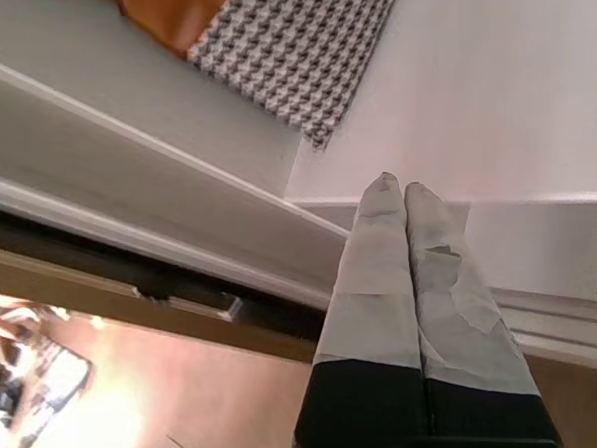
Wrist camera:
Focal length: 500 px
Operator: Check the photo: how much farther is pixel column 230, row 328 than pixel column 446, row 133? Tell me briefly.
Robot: Approximately 310 mm.
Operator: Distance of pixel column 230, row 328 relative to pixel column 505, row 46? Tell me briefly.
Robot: Roughly 602 mm in a straight line.
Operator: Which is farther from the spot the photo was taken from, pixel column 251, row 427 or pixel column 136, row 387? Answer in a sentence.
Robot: Pixel column 136, row 387 lies farther out.
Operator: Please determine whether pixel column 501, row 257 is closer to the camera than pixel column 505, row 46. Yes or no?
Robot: no
